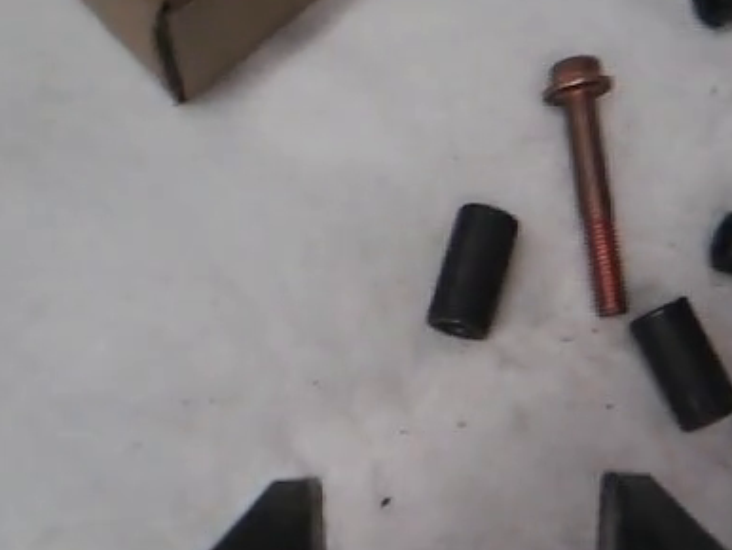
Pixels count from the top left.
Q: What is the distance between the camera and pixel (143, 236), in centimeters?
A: About 25.7cm from the camera.
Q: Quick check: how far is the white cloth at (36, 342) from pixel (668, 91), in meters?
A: 0.193m or so.
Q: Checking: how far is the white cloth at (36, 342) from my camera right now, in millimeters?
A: It's about 248mm away.
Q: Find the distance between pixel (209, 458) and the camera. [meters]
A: 0.245m from the camera.
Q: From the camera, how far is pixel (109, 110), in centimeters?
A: Maybe 26.4cm.
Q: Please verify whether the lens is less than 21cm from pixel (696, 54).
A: No.
